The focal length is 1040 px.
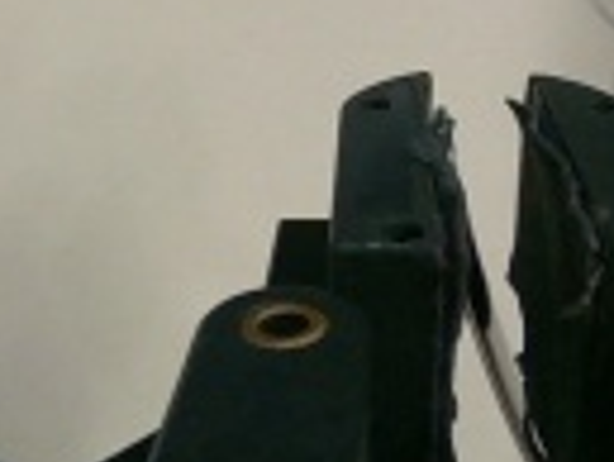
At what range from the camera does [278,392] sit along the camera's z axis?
65 millimetres

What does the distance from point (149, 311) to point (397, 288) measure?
13.6cm

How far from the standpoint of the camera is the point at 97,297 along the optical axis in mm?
206

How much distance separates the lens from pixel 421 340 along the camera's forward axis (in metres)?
0.078

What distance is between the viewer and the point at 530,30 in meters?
0.283

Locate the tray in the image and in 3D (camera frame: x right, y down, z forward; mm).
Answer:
[92, 40], at (-48, -43, 235)

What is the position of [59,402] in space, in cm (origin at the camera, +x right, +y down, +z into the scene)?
(-4.4, 3.1, 19.4)

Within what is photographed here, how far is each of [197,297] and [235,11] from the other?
7.8 centimetres

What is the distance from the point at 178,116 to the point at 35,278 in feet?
0.165

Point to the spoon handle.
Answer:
(506, 407)

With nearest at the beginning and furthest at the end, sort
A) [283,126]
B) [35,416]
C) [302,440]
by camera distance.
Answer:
[302,440] < [35,416] < [283,126]

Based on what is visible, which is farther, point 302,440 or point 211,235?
point 211,235

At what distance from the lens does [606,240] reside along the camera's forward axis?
0.077 m

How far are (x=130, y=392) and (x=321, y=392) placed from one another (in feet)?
0.458

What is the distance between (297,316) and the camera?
2.90 inches

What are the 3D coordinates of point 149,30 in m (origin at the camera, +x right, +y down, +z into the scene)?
(-0.036, -0.047, 0.242)

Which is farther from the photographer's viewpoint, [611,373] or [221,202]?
[221,202]

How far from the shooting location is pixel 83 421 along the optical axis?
194 mm

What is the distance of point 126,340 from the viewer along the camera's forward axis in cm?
20.4
